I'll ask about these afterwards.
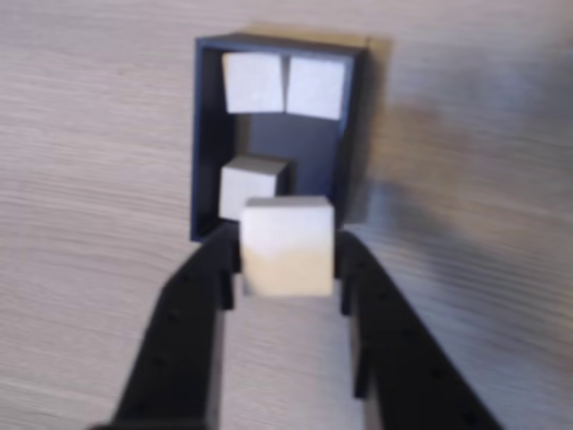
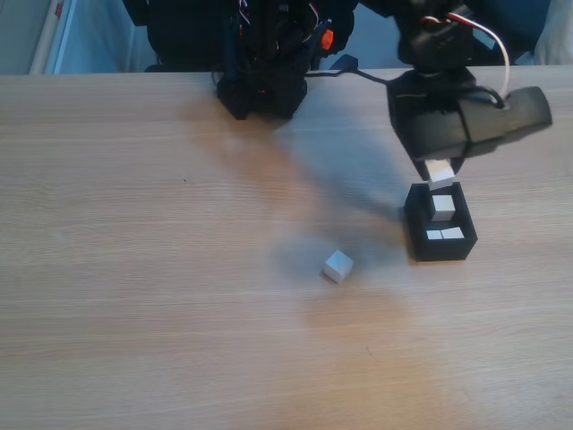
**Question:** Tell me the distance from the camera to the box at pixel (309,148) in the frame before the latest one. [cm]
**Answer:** 18.1

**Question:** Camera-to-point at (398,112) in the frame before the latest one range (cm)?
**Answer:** 17.2

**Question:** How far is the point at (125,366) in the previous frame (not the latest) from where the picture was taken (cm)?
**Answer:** 25.8

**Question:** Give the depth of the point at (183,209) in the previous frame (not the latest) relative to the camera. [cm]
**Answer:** 21.3

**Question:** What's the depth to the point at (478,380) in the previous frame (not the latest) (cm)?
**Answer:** 19.2

